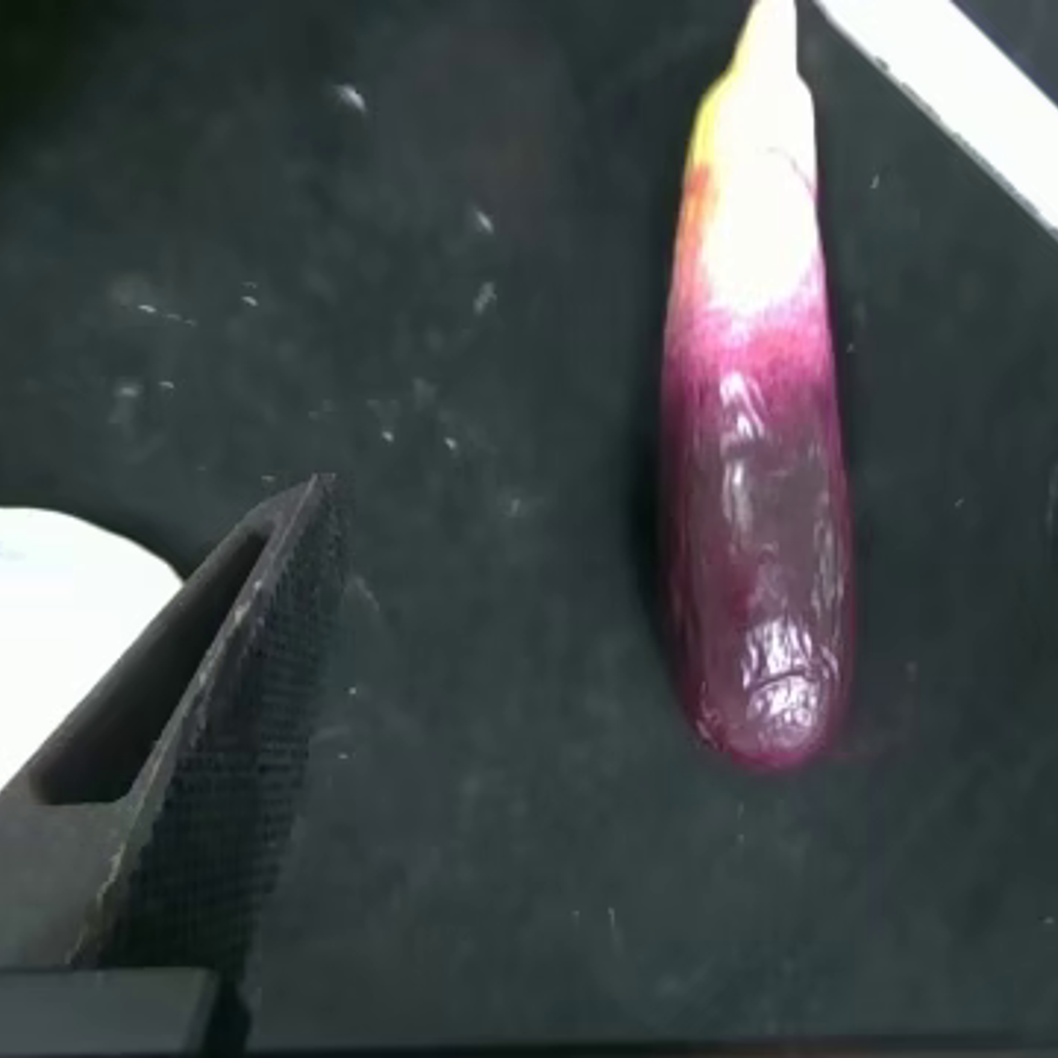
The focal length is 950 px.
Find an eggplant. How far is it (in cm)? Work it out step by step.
Location: (762, 504)
Edges: (662, 389), (835, 382)
Size in pixels = √((835 - 662)² + (389 - 382)²) = 173 px
Actual size ≈ 3.6 cm
Distance = focal length × actual size / size in pixels = 950 × 3.6 / 173 = 19.8 cm
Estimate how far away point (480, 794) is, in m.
0.235
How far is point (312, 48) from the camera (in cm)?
19.4
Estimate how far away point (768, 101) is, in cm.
19.2
